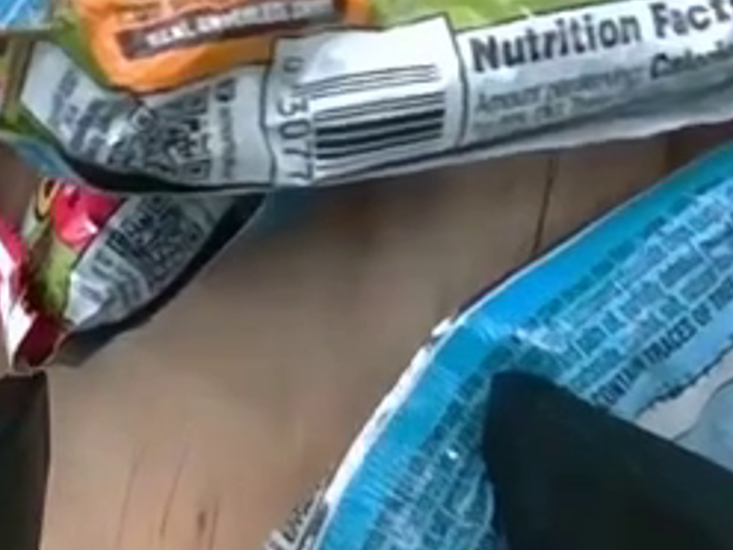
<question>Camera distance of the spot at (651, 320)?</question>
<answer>around 4.2 in</answer>
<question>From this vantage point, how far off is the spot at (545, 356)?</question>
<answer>around 4.1 in</answer>
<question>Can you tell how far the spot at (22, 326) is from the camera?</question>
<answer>around 4.4 in</answer>
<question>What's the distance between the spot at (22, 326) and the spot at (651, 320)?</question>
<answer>around 2.8 in</answer>
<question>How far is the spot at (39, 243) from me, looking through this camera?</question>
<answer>around 4.4 in</answer>
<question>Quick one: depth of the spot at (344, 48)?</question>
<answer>around 3.7 in</answer>
